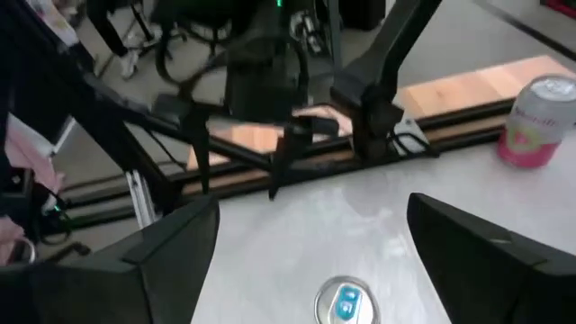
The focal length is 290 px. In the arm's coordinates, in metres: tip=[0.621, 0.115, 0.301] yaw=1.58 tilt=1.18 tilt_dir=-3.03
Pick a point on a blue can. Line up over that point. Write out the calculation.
Blue can: pixel (346, 302)
Where the gripper would land: below the picture
Error right in the picture ≈ -0.001 m
Error up in the picture ≈ 0.024 m
Picture right, in the arm's axes = (cos(yaw), sin(yaw)) = (cos(1.58), sin(1.58)) = (-0.009, 1.000)
Picture up, in the arm's axes = (-sin(yaw), cos(yaw)) = (-1.000, -0.009)
Move = error right × picture right + error up × picture up = -0.001 × (-0.009, 1.000) + 0.024 × (-1.000, -0.009) = (-0.024, -0.001) m
Target = tip + move = (0.621, 0.115) + (-0.024, -0.001) = (0.597, 0.114) m
Distance to move = √((-0.024)² + (-0.001)²) = 0.024 m
Lined up to begin with (within 0.02 m)? 0.024 ≥ 0.02, so no
